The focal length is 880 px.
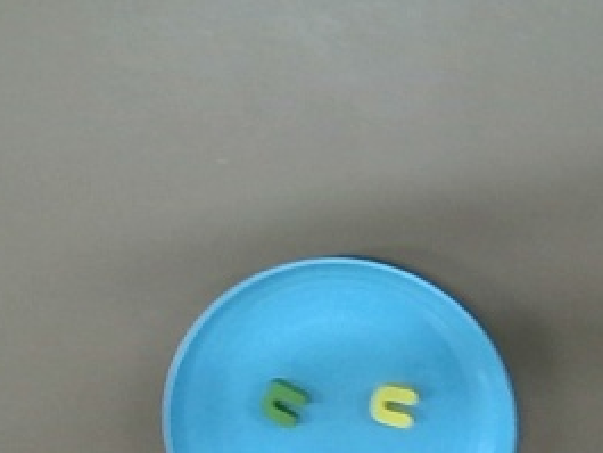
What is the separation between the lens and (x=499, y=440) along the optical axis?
1.587 ft

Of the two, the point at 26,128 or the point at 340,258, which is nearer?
the point at 340,258

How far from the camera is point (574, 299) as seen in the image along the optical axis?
0.49 metres

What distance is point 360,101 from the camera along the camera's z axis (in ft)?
1.59

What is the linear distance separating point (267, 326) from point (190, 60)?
0.505ft

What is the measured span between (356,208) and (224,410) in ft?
0.46

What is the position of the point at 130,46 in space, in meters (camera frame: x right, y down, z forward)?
(-0.094, -0.098, 0.492)

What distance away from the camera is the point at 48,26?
0.49 meters

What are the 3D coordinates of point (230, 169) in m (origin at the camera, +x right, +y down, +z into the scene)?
(-0.039, -0.031, 0.497)

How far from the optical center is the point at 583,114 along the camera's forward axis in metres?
0.47

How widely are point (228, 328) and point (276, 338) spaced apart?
2.8 cm

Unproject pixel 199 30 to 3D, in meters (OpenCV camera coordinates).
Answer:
(-0.056, -0.106, 0.487)

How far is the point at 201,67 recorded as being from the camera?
490 millimetres

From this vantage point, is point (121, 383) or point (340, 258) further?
point (121, 383)

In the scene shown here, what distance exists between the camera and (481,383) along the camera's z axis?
0.49 metres

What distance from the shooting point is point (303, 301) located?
49.6 centimetres

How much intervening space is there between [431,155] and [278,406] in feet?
0.55

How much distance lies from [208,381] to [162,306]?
5.1cm

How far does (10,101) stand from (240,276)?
0.16 m

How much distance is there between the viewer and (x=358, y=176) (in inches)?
19.29
